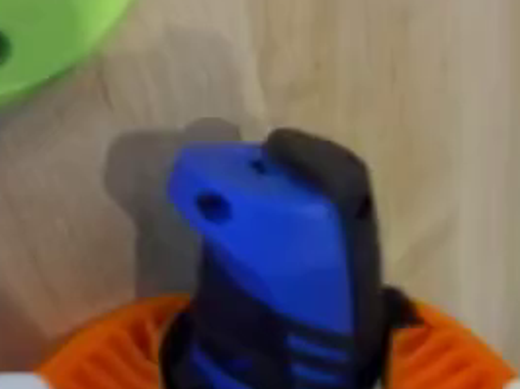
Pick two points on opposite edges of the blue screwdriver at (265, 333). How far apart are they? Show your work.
Real size: about 5.4 cm
Endpoints: (169, 331), (388, 337)
Size in pixels = sqrt((388 - 169)^2 + (337 - 331)^2) = 219 px
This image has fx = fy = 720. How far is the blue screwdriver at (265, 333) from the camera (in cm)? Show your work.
Depth = focal length * real size / size in pixels = 720 * 5.4 / 219 = 17.8 cm
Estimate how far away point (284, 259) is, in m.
0.16
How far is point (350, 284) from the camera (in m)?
0.16
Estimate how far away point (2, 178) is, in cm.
15.1
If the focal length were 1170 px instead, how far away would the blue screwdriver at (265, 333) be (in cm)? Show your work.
Depth = focal length * real size / size in pixels = 1170 * 5.4 / 219 = 28.8 cm
